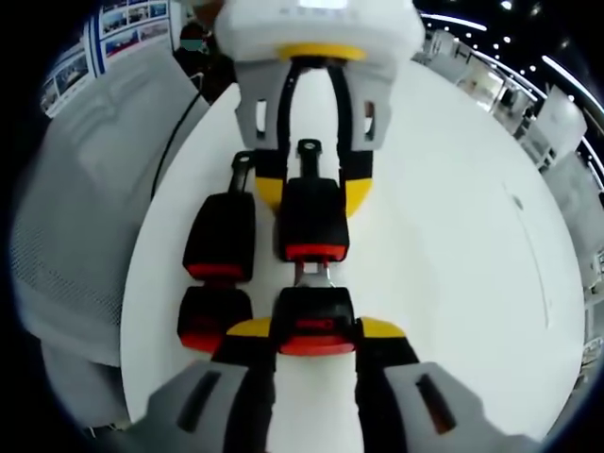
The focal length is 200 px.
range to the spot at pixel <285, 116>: 115 millimetres
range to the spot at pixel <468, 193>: 218 millimetres
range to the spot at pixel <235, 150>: 228 millimetres
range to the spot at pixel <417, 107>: 357 millimetres
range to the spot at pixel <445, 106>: 416 millimetres
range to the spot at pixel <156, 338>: 115 millimetres
